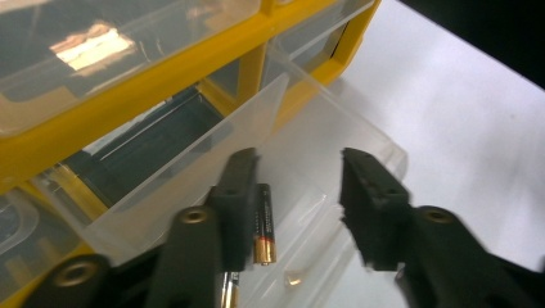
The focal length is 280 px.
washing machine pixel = not in frame
line length the drawer at (309, 162) to pixel (175, 89) = 14.6 cm
